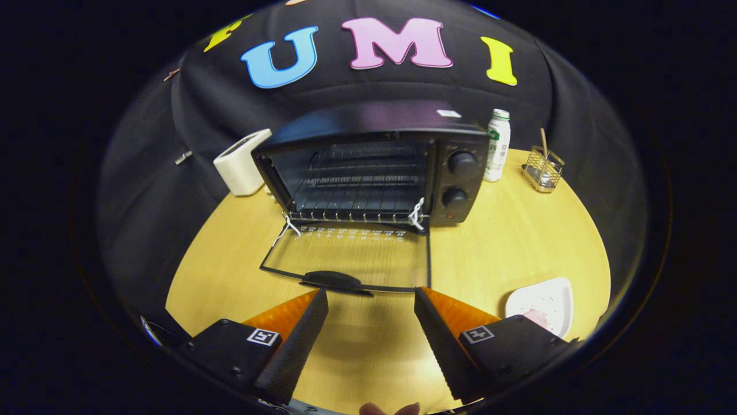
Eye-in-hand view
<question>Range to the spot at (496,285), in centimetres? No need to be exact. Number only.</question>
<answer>22</answer>
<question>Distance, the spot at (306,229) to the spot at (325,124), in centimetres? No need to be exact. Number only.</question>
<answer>23</answer>
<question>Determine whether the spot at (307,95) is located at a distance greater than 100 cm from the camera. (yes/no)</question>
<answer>no</answer>
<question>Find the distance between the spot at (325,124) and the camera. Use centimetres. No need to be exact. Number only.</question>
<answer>24</answer>
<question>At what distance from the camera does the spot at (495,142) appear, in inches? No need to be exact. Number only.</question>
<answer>13</answer>
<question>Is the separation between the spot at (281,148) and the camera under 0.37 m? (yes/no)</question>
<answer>yes</answer>
